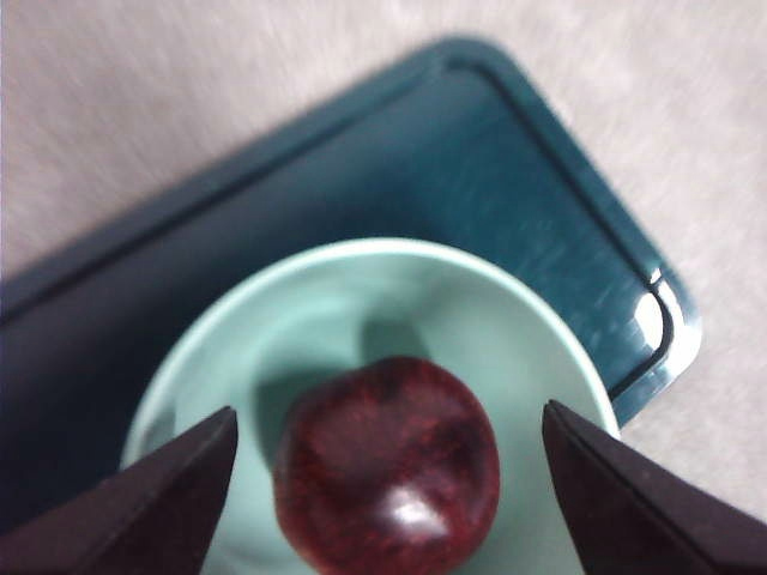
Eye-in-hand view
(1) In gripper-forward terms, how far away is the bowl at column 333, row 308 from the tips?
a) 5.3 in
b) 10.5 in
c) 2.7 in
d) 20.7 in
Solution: c
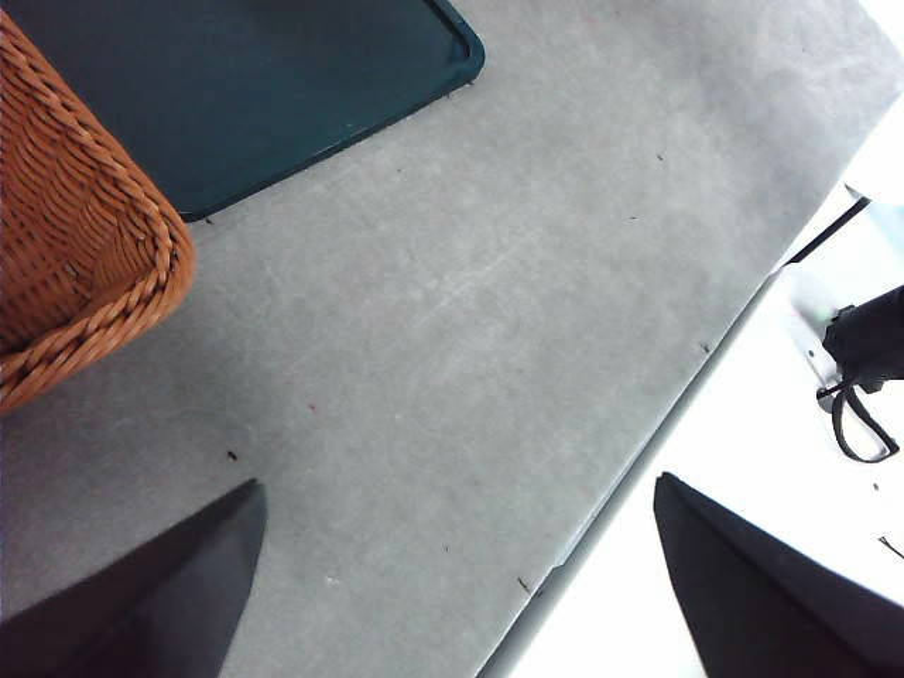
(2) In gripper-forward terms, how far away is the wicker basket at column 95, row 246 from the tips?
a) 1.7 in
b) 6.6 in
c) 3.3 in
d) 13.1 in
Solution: b
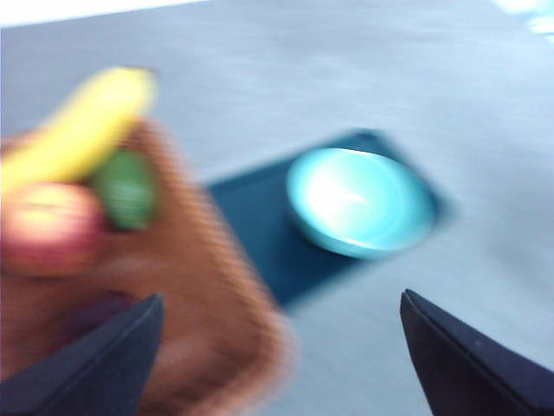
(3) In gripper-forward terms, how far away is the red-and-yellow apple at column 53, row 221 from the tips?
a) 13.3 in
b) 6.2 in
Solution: b
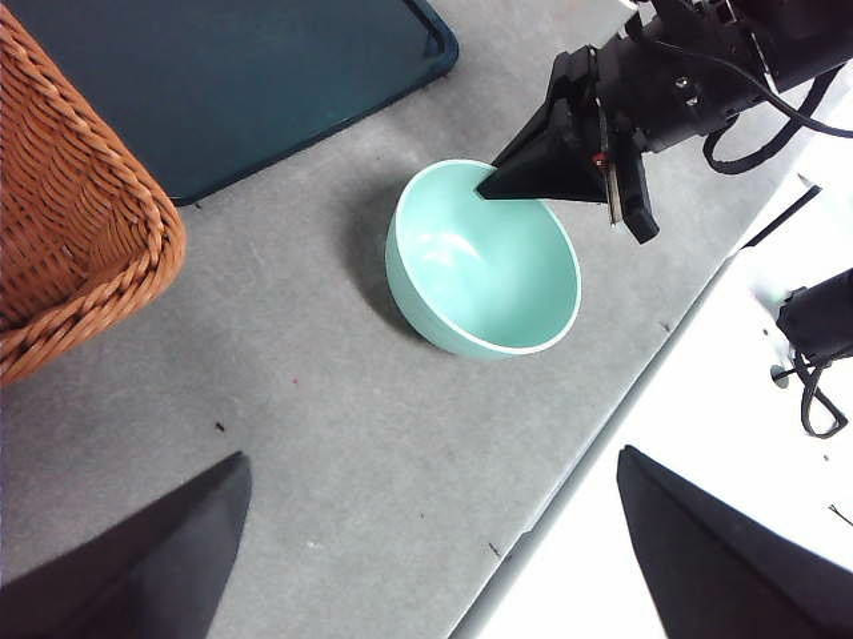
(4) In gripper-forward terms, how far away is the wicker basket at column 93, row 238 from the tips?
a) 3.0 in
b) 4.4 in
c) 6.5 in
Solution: c
